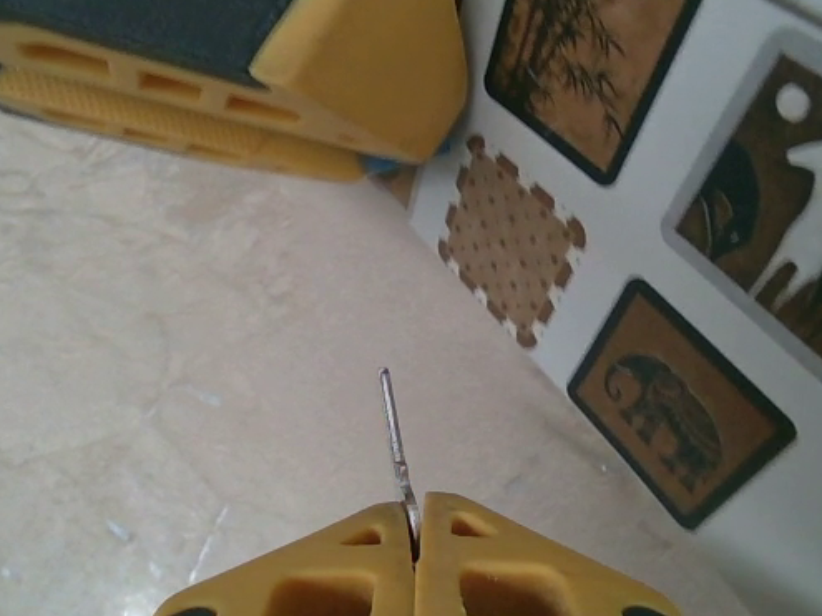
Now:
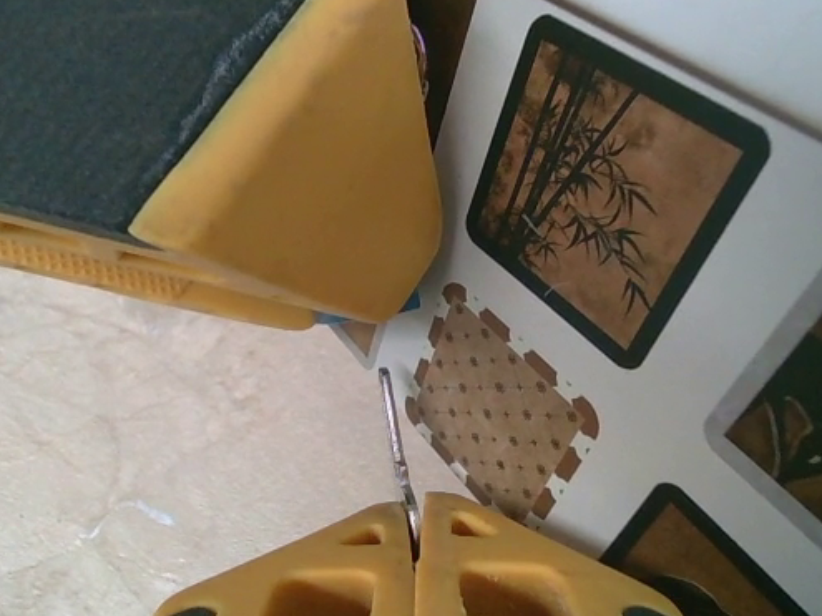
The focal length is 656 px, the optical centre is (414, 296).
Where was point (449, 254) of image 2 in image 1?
[471, 110]
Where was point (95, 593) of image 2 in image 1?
[155, 463]
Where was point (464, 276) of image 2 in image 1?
[483, 127]
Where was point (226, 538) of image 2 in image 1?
[269, 415]
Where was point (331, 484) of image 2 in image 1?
[363, 367]
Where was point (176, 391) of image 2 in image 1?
[218, 289]
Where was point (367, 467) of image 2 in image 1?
[396, 351]
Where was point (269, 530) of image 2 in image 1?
[308, 407]
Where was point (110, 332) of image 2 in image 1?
[153, 239]
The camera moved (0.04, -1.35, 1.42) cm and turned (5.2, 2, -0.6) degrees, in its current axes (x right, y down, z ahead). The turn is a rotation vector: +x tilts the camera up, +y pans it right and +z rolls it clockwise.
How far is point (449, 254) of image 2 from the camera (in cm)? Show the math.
Same point in image 1: (471, 110)
Lens distortion: small
Without the rotation = (471, 110) rotated by (-5.2, -2, 0.6) degrees = (449, 174)
Shift in y = 174 - 254 = -80 px
Pixels from centre = 174 - 296 = -122 px
Depth = (focal length * move down - pixels from centre * move ahead) / shift = (656 * (-1.35) - (-122) * 1.42) / (-80) = (-885.6 - (-173.24)) / (-80) = -712.36 / (-80) = 8.9 cm
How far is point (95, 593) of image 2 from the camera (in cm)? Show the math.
Same point in image 1: (155, 463)
Lens distortion: small
Without the rotation = (155, 463) rotated by (-5.2, -2, 0.6) degrees = (118, 528)
Shift in y = 528 - 593 = -65 px
Pixels from centre = 528 - 296 = 232 px
Depth = (focal length * move down - pixels from centre * move ahead) / shift = (656 * (-1.35) - 232 * 1.42) / (-65) = (-885.6 - 329.44) / (-65) = -1215.04 / (-65) = 18.7 cm
